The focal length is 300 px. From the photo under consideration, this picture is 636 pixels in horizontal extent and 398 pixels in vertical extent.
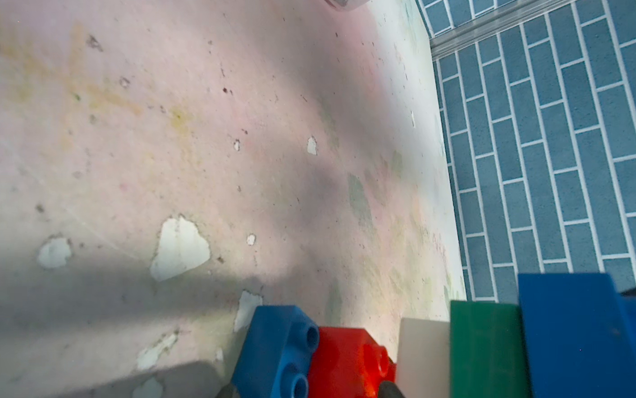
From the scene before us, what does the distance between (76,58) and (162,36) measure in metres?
0.029

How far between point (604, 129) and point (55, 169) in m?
0.771

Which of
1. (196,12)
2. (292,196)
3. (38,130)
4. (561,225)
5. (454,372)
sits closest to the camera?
(38,130)

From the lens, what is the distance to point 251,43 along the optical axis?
0.134 meters

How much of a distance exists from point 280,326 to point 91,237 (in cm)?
6.0

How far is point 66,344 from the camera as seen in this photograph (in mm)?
63

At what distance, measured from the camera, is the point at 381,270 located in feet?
0.736

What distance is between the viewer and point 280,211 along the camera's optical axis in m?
0.132

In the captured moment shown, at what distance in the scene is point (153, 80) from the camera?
91 millimetres

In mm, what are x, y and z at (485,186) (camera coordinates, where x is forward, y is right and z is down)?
(652, 349, -22)

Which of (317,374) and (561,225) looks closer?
(317,374)

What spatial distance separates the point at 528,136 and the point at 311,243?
65.2cm

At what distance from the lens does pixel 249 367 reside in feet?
0.311

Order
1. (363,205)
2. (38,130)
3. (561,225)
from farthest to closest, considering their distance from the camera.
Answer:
(561,225) → (363,205) → (38,130)

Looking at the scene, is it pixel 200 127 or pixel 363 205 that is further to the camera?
pixel 363 205

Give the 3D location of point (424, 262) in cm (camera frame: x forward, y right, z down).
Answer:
(34.5, 12.0, 6.9)

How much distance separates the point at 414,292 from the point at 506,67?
0.585m

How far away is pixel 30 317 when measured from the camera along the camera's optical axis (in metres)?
0.058

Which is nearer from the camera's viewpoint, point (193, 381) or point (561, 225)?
point (193, 381)

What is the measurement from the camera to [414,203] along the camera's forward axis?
0.338 m

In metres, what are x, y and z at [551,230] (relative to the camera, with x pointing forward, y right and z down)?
(0.589, 0.442, 0.058)

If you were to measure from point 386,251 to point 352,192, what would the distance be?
0.065 metres

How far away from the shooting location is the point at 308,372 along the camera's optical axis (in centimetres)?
9.9
